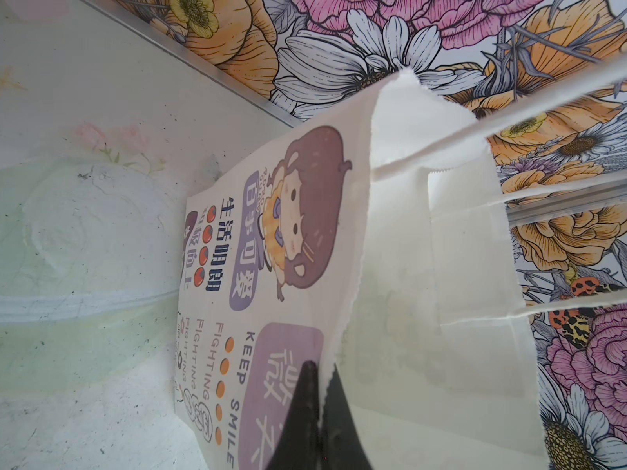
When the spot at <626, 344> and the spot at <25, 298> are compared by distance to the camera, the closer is the spot at <25, 298>.
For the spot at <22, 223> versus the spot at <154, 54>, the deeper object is the spot at <154, 54>.
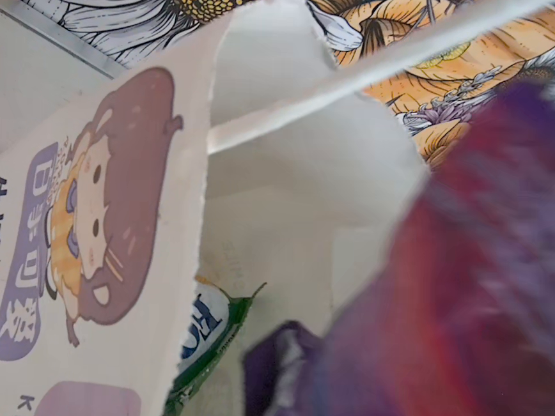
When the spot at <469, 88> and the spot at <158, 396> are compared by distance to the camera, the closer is the spot at <158, 396>.
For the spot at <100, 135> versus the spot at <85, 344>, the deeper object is the spot at <100, 135>.
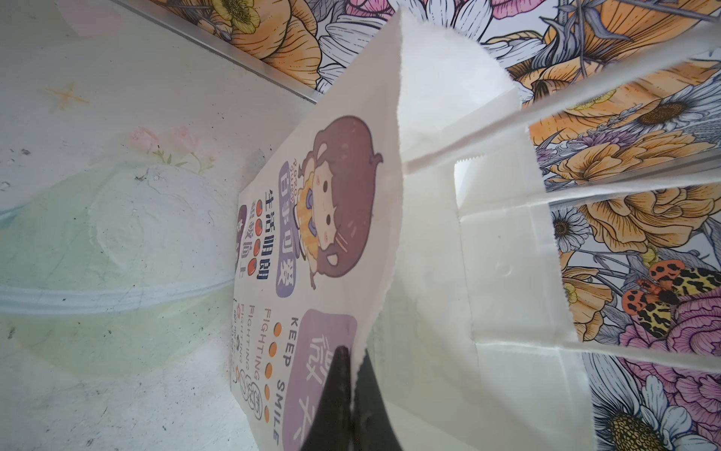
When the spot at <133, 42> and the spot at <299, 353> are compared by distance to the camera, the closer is the spot at <299, 353>.
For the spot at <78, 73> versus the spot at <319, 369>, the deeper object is the spot at <78, 73>.
